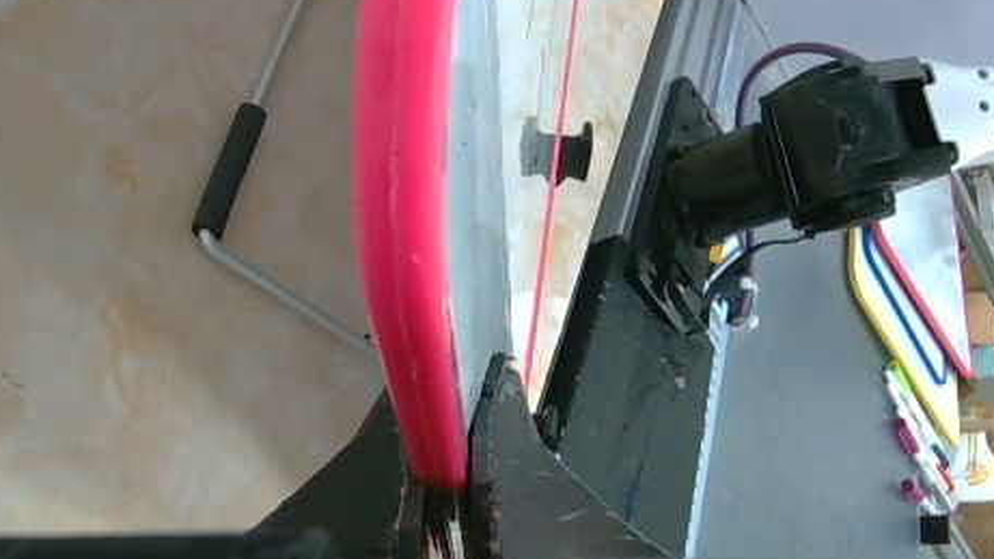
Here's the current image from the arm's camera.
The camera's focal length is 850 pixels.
Fingertips to the black grip at [229, 171]: how far?

16.5 centimeters

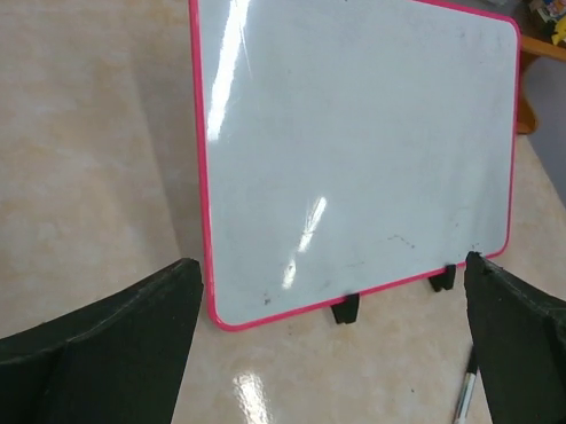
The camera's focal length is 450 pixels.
Fingertips to the pen: how far?

42.0 centimeters

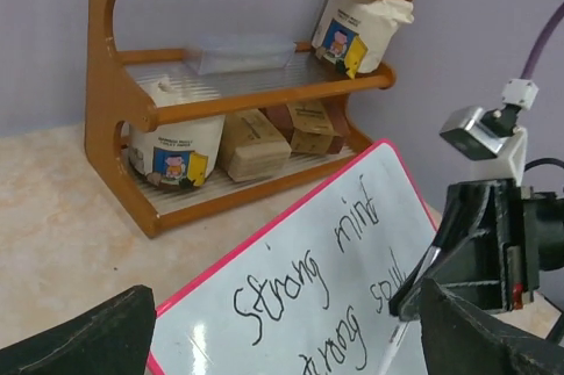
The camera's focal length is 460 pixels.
Fingertips to the glossy white red-framed whiteboard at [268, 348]: how far?

22.5 centimeters

